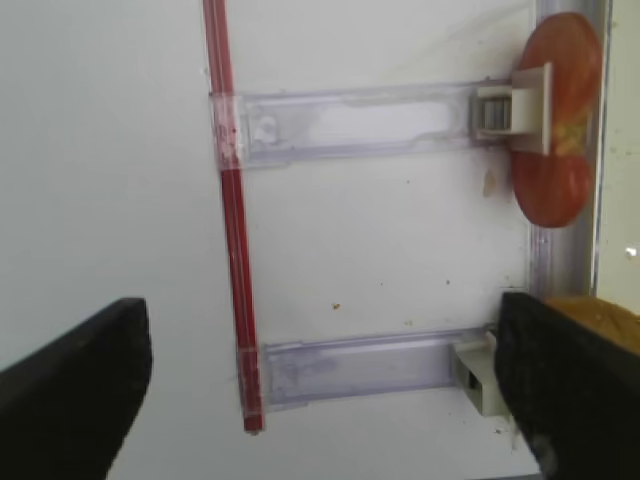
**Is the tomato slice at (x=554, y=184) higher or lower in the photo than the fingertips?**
higher

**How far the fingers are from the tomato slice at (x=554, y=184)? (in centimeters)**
14.4 cm

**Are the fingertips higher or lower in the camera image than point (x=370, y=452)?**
higher

